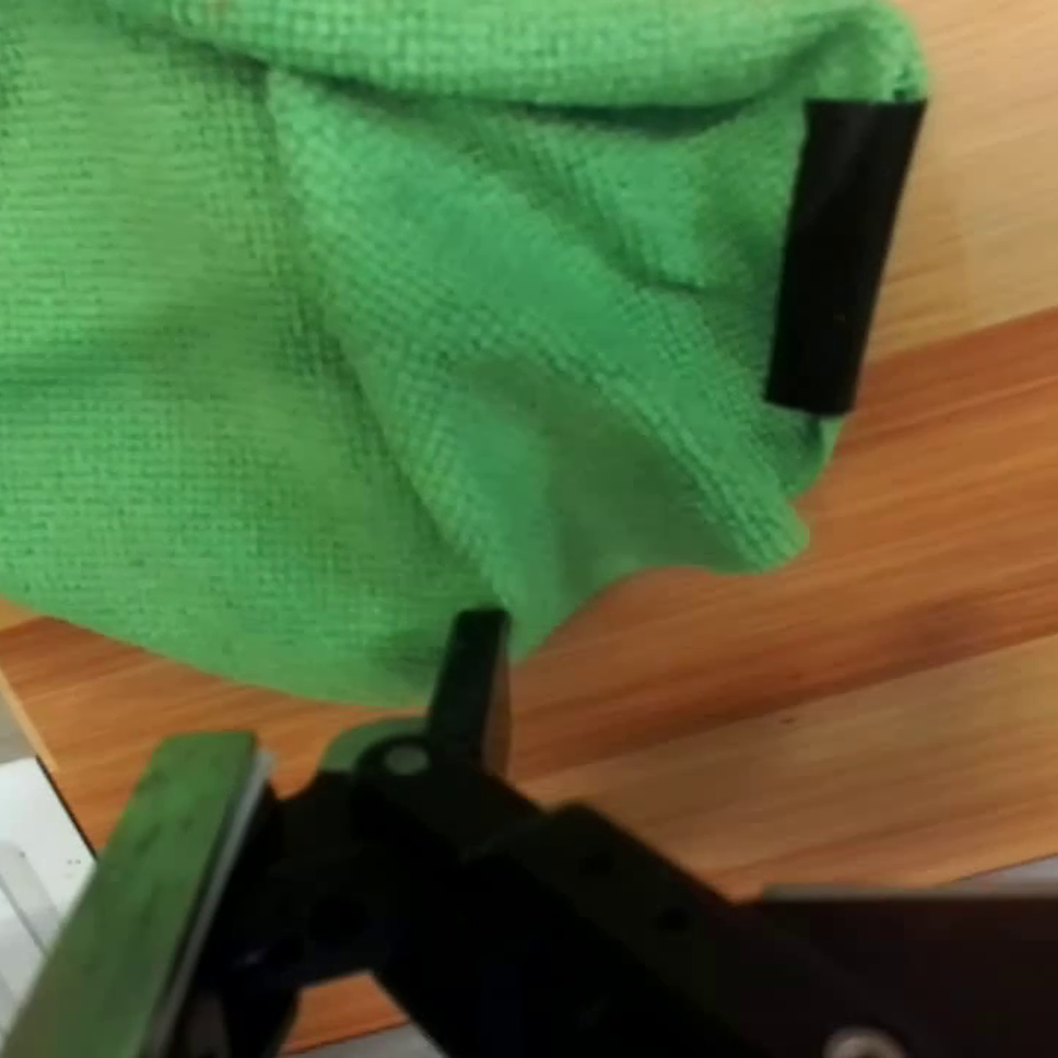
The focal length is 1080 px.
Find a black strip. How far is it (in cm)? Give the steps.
Position in the image: (841, 259)
Endpoints: (787, 237), (885, 261)
Size in pixels = sqrt((885 - 787)**2 + (261 - 237)**2) = 101 px
True size ~ 1.5 cm
Depth = focal length * true size / size in pixels = 1080 * 1.5 / 101 = 16.0 cm
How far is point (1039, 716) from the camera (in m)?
0.210
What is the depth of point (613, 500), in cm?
17.4
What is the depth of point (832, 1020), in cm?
7.1
